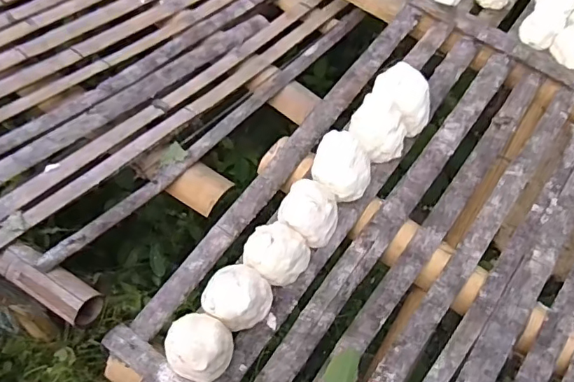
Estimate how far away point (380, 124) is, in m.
0.82
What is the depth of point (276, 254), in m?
0.73
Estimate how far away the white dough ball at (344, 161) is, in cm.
82.2
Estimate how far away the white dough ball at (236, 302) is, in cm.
73.4
